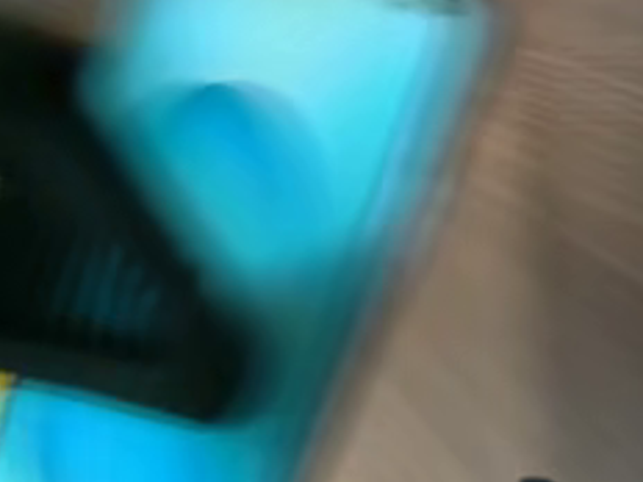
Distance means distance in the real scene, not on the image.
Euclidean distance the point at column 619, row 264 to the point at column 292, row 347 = 10 cm
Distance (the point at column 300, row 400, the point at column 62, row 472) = 5 cm
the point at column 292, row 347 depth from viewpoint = 15 cm
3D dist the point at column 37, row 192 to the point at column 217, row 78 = 4 cm
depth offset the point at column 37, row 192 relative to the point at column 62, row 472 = -3 cm
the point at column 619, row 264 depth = 22 cm
